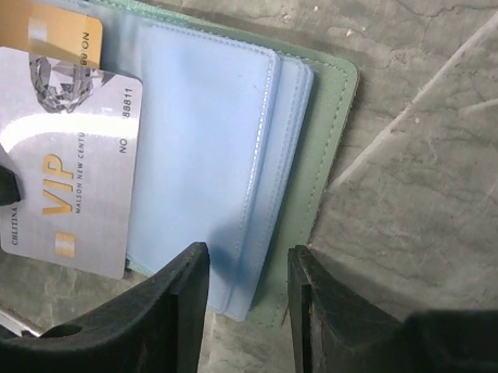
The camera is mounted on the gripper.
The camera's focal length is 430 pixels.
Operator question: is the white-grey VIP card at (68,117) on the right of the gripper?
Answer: No.
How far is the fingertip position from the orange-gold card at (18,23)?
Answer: About 12.2 cm.
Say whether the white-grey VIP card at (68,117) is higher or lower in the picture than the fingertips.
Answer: Higher.
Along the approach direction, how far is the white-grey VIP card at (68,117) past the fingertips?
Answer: About 4.2 cm.
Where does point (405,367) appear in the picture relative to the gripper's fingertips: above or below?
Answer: Below.
